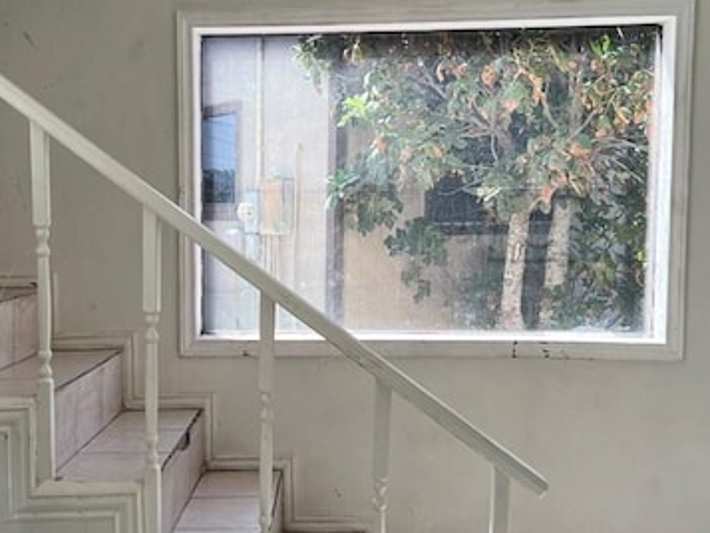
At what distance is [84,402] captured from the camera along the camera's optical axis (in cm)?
207

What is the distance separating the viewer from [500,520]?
1.69 meters

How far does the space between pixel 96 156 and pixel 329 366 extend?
1227 millimetres

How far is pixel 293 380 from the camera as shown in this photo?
260 centimetres

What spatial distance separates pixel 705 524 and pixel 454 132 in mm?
1464

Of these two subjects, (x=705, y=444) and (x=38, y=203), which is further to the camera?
(x=705, y=444)

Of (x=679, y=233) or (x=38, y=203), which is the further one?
(x=679, y=233)

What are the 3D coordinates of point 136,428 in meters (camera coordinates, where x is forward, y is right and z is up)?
(2.26, -0.63, -0.47)

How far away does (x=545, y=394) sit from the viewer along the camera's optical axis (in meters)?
2.65

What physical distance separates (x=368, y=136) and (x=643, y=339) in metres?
1.09

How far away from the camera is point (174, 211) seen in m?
1.60

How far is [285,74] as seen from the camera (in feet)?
8.73

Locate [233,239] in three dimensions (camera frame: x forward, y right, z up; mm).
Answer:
(2655, -405, 89)

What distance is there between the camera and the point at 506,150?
2704 mm

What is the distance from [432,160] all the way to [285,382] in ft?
2.86

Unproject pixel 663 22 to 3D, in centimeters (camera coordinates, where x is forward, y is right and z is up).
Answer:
(266, 94, 75)

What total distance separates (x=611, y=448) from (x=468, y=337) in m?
0.56

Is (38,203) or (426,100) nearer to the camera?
(38,203)

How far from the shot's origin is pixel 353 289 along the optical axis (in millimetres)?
2713

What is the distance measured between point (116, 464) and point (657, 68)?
2.05m

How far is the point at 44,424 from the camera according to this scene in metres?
1.63
